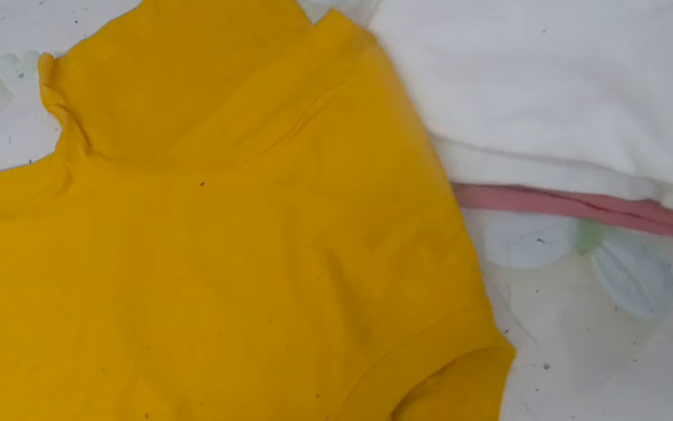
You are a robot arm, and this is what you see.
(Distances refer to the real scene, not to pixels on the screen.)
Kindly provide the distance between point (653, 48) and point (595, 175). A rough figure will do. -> 5 cm
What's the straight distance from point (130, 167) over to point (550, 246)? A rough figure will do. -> 24 cm
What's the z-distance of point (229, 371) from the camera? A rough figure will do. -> 30 cm
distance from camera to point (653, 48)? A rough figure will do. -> 32 cm
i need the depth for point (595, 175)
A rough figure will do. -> 32 cm
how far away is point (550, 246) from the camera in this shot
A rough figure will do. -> 33 cm
